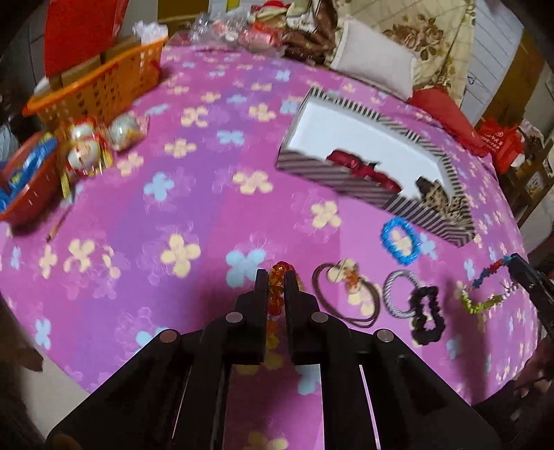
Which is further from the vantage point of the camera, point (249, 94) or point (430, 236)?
point (249, 94)

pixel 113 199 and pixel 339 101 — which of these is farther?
pixel 339 101

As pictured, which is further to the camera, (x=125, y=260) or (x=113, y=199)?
(x=113, y=199)

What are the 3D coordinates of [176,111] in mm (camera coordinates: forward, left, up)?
(298, 167, 197)

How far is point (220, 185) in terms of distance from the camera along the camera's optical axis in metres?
0.232

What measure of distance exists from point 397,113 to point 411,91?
19.86 inches

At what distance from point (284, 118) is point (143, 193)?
9.88 inches

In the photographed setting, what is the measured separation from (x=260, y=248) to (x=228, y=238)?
0.103ft

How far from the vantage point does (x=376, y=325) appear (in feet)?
0.579

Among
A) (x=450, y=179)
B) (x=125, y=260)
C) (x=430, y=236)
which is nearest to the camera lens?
(x=125, y=260)

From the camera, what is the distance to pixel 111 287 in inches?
5.99

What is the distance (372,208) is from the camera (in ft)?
0.830

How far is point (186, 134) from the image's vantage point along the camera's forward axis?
271 millimetres

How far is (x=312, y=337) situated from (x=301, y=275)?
12.4 centimetres

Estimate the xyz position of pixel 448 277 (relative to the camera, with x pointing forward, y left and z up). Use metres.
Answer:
(0.219, -0.244, -0.071)

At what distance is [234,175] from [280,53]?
2.445ft

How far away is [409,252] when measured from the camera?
0.228 m

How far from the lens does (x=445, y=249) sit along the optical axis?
0.801ft

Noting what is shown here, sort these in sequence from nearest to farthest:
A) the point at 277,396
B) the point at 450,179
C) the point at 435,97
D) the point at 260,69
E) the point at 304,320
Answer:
the point at 304,320
the point at 277,396
the point at 450,179
the point at 260,69
the point at 435,97

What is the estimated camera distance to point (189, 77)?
38.5 centimetres

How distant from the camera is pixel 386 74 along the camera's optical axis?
656 millimetres

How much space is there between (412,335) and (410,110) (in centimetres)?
59.4

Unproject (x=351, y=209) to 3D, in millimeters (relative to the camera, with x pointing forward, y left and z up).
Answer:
(246, -93, 20)
